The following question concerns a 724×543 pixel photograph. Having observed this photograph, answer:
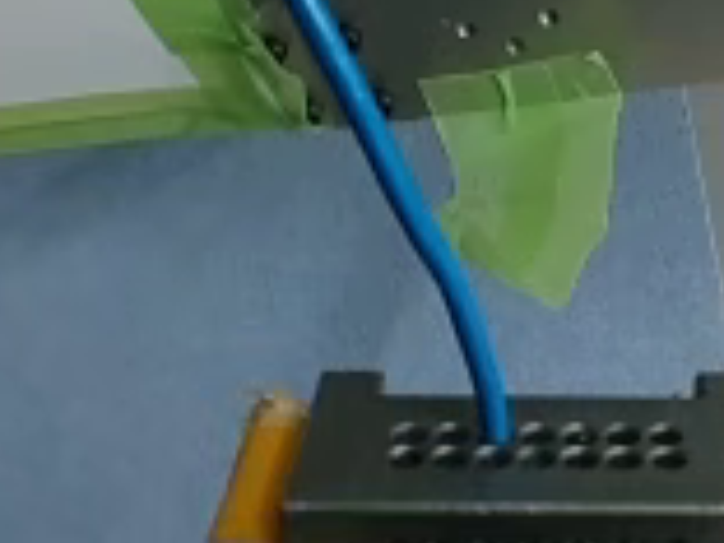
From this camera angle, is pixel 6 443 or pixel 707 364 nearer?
pixel 707 364

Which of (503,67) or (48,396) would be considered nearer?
(503,67)

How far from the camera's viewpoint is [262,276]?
0.693 metres

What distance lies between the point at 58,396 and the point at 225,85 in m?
0.264

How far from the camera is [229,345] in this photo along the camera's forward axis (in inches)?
28.02

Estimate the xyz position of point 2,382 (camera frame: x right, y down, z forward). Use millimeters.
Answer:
(-181, 56, 739)

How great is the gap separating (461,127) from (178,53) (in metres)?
0.108

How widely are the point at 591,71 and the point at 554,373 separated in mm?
248

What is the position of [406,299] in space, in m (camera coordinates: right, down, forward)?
(0.022, 0.014, 0.687)

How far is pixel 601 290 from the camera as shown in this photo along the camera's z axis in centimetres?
67.2

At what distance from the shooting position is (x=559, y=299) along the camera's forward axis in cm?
46.3

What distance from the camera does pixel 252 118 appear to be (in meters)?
0.543

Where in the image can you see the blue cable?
[308, 25]

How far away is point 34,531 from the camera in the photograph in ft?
2.526

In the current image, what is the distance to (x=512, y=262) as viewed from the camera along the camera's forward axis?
476 millimetres

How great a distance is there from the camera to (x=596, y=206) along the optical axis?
0.489 meters

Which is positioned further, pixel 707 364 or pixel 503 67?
pixel 707 364

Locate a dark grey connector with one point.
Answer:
[531, 461]

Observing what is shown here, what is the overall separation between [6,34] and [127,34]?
0.049 metres
